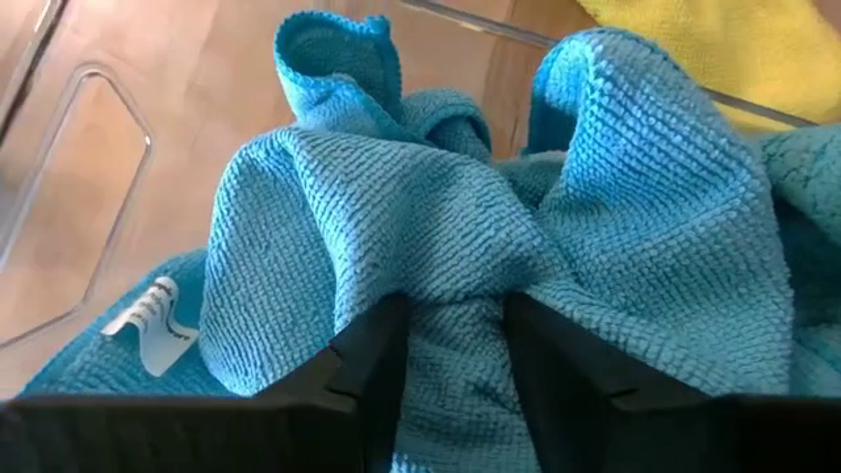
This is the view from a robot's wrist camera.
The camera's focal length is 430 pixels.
### Suppose another picture is butted against this photo's right edge. Is the limp blue towel at pixel [661, 229] nearer that shared border than the opposite edge?
yes

### To slide the small white tag at pixel [167, 337] to the horizontal centre of the photo, which way should it move, left or right?
right

### Between the limp blue towel at pixel [661, 229] and the image centre, which has the larger pixel x-coordinate, the object or the centre?
the object

### Would lifting the small white tag at pixel [167, 337] straight up in the picture leave it on the left side of the image?
yes

